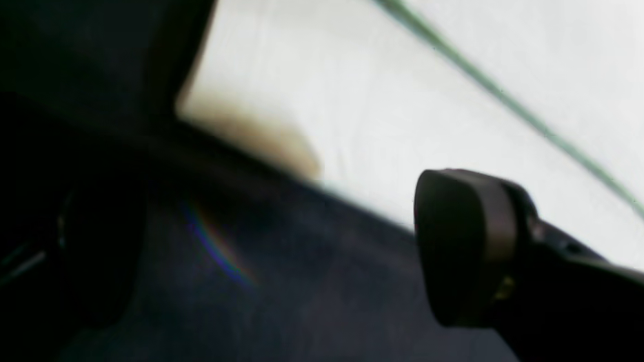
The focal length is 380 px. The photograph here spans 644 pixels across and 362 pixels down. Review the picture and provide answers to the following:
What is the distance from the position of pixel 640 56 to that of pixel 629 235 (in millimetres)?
118

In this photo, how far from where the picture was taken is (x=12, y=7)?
10.0 cm

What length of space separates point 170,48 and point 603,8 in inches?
10.34

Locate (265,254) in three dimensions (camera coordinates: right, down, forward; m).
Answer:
(-0.020, 0.026, 0.129)

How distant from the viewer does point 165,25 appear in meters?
0.12

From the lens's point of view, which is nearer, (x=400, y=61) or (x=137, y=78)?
(x=137, y=78)

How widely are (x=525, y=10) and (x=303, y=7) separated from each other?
0.444ft

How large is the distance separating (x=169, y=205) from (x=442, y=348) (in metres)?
0.13

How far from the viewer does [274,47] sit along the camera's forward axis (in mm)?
138

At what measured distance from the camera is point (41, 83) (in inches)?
3.99

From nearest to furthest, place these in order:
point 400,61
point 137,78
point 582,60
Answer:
point 137,78 → point 400,61 → point 582,60

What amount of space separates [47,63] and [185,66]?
0.127 feet

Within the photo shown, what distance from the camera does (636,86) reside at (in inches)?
10.54

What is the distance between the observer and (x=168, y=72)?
0.12m

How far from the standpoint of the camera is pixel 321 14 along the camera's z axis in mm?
148

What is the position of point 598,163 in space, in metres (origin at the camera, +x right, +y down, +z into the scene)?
(0.167, -0.010, 0.243)

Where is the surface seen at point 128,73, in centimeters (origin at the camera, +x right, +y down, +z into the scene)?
(-5.9, -3.3, 11.3)

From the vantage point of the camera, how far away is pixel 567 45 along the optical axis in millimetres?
231

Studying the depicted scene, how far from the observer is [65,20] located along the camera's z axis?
0.11 meters

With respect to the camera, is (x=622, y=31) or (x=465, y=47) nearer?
(x=465, y=47)

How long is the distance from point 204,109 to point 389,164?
7.8cm

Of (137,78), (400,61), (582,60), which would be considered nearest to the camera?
(137,78)
